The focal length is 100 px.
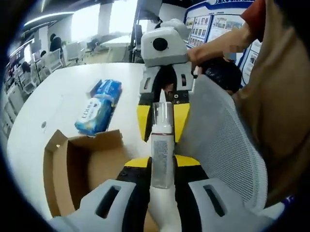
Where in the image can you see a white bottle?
(161,154)

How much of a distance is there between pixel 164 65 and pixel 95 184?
13.21 inches

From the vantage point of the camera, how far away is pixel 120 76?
0.590 metres

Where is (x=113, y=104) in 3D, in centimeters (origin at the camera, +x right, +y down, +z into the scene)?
(-18.8, -3.2, 39.3)

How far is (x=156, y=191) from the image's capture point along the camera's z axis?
21.5 cm

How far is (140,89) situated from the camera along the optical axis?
0.522 ft

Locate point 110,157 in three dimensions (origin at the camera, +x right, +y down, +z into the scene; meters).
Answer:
(-0.144, 0.135, 0.257)

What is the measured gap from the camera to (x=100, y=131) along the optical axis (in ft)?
0.947

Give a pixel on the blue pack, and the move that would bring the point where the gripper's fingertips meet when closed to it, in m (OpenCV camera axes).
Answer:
[99,108], offset (-0.195, -0.060, 0.173)

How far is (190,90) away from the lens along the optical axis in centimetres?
13.5

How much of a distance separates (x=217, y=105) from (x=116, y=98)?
397 mm

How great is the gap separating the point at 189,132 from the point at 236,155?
0.169 metres

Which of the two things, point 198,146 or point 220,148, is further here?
point 198,146

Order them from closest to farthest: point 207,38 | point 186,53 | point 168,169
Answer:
point 168,169 → point 186,53 → point 207,38

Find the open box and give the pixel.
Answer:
[73, 164]

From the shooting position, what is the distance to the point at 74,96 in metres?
0.399

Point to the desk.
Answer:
[58, 101]

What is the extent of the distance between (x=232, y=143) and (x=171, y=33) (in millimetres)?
250

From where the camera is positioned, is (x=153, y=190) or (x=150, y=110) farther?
(x=153, y=190)

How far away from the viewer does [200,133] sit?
27.4 cm

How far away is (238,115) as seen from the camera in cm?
19.4
